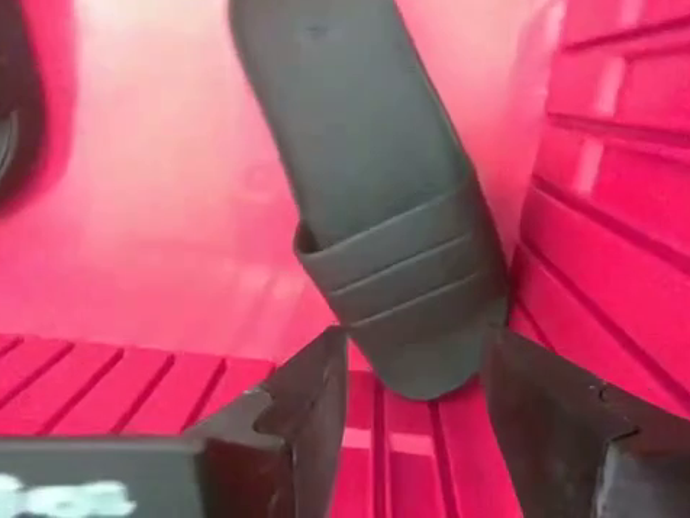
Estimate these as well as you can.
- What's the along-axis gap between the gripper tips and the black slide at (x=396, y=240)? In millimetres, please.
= 97
